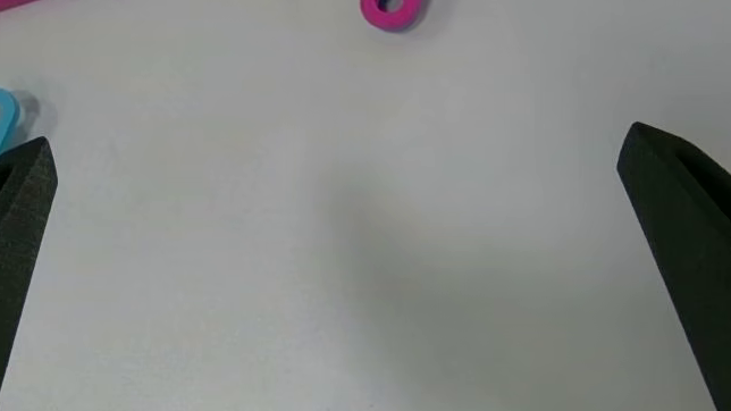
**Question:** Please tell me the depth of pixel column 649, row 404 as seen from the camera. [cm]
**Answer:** 22.3 cm

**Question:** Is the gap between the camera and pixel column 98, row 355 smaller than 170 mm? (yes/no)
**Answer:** no

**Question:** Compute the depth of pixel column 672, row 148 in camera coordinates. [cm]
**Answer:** 11.8 cm

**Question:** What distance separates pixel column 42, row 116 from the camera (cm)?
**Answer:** 26.7 cm

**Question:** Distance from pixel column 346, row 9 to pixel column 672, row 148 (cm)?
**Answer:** 16.5 cm

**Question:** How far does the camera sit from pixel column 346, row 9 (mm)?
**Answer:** 262 mm

